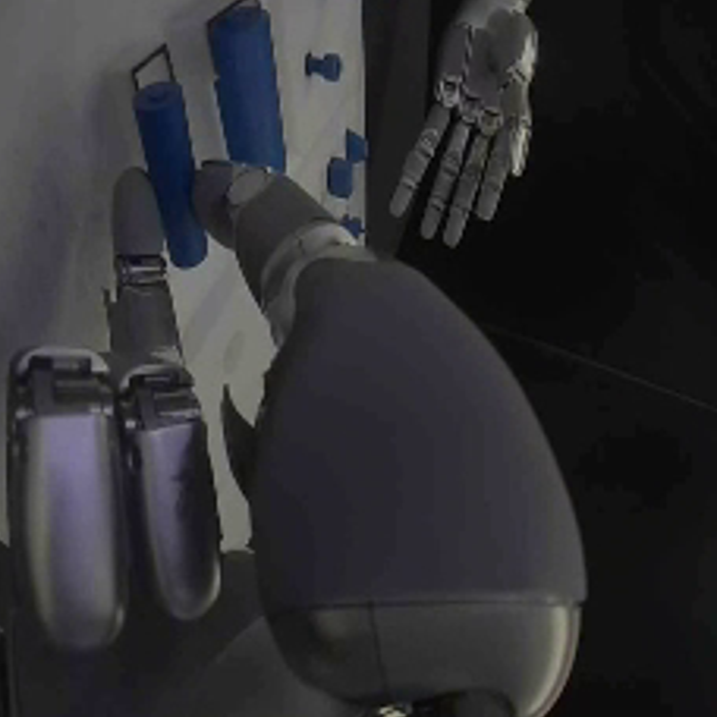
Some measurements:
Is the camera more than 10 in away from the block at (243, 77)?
no
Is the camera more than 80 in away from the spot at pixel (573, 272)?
no
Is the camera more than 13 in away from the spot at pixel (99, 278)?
no
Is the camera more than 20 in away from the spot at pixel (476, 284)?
yes
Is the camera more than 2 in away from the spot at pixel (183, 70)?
yes
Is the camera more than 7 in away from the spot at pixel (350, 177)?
yes
